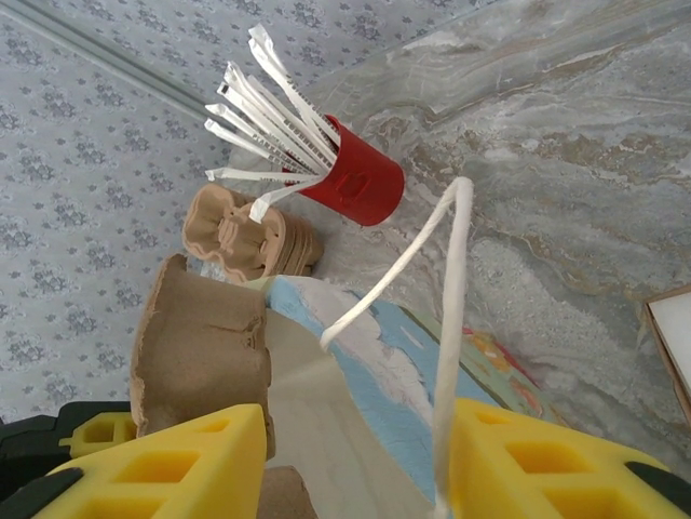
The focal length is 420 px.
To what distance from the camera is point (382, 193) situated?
493 mm

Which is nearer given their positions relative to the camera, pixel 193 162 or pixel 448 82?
pixel 448 82

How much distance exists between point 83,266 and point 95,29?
40.5cm

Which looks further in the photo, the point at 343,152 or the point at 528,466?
the point at 343,152

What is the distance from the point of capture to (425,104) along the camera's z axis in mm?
529

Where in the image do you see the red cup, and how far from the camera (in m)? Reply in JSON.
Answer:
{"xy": [362, 184], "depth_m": 0.469}

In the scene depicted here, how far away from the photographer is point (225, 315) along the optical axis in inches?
7.30

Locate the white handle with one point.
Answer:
[449,324]

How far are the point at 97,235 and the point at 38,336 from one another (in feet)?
0.63

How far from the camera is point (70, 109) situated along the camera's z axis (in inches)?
28.24

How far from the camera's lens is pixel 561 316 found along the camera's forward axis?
356 mm

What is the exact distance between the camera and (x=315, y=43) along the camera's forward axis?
651 millimetres

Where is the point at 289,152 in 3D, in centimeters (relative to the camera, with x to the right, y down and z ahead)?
(-6.7, -12.6, 49.5)

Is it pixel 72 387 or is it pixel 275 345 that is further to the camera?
pixel 72 387

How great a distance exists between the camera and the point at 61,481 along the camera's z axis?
0.06m

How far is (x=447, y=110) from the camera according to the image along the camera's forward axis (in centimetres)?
50.2

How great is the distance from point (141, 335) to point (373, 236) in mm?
399

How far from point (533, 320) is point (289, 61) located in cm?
57.2

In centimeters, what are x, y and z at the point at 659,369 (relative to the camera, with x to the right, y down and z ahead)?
(22.6, 7.9, 30.2)
